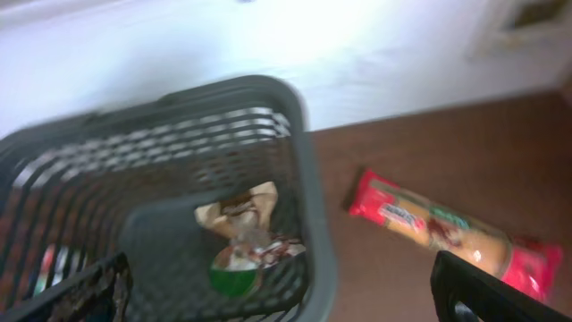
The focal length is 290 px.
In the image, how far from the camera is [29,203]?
40.2 centimetres

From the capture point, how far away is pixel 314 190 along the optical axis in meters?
0.284

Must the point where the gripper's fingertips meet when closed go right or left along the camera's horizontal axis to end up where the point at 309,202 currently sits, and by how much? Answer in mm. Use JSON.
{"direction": "right", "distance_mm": 25}

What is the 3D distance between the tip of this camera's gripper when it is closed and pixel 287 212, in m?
0.447

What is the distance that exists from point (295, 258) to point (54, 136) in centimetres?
38.8

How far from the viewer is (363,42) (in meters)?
0.443

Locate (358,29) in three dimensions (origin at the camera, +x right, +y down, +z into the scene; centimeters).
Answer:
(11.0, -19.0, 42.3)

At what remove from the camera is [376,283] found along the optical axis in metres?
0.487

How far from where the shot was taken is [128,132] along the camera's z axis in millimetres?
390

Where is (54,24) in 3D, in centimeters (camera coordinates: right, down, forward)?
(-29.1, -17.2, 36.5)

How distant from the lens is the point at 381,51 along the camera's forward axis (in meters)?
0.461

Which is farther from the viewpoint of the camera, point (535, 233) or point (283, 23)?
point (535, 233)

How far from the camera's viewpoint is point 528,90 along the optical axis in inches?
23.61

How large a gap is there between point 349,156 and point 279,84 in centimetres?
29.5

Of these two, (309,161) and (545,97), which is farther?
(545,97)

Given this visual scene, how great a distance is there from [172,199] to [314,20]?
412 millimetres

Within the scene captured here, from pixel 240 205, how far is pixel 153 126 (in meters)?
0.212

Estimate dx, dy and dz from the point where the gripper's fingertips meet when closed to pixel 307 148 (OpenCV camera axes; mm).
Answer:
(26, -47, 216)

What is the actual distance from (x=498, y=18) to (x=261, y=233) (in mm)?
486

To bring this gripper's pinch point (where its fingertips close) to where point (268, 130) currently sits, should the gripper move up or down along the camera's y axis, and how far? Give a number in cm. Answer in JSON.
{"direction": "up", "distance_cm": 7.9}

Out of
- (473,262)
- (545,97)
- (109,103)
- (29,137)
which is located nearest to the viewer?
(29,137)

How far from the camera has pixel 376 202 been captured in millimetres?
518

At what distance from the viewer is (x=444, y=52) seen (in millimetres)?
477

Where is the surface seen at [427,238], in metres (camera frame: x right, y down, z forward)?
(0.240, 0.130, 0.479)

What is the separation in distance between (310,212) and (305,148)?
0.238 ft

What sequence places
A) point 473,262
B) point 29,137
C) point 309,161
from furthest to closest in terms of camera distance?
point 473,262 > point 29,137 > point 309,161

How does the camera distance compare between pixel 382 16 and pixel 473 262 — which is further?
pixel 473 262
